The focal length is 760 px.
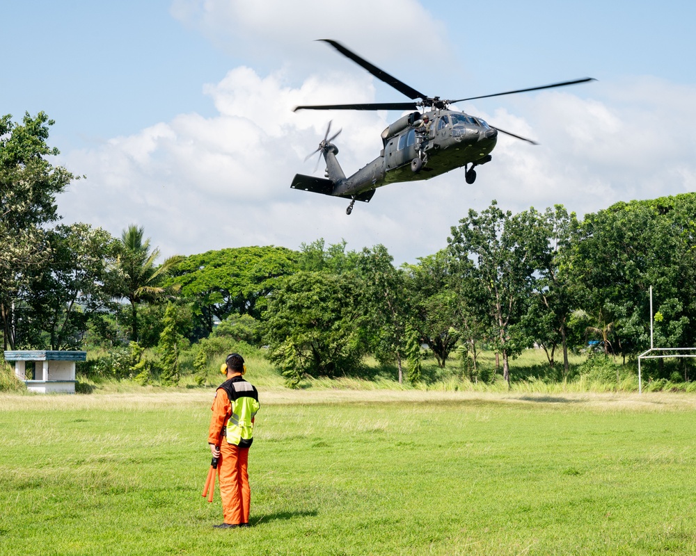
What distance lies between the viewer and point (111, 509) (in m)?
10.2

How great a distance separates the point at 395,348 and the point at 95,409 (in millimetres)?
21409

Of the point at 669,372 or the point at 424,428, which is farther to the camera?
the point at 669,372

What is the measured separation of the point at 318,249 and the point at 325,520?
199 feet

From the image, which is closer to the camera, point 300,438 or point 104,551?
point 104,551

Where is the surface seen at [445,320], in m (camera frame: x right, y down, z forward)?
(6.34, 2.73, 49.59)

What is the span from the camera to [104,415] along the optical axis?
24.4m

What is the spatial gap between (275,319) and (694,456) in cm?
3292

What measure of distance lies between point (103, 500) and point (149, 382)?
31715mm

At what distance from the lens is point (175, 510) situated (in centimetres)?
1027

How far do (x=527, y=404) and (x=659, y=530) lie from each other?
74.7 ft

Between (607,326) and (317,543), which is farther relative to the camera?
(607,326)

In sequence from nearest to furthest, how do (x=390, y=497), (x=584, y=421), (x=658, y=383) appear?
1. (x=390, y=497)
2. (x=584, y=421)
3. (x=658, y=383)

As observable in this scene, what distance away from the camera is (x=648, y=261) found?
40750 millimetres

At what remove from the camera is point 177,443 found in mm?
17312

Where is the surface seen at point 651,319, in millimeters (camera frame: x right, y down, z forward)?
(14833, 2022, 37344)

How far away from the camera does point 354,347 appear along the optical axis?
1773 inches

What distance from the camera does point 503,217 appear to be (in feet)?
138

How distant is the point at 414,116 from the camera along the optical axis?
71.5ft

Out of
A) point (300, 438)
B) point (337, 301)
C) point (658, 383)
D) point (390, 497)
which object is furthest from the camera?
point (337, 301)

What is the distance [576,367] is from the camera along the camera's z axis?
4559cm

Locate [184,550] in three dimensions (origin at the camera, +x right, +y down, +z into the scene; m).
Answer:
(-1.76, 2.93, 8.20)

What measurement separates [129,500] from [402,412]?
16.7 m
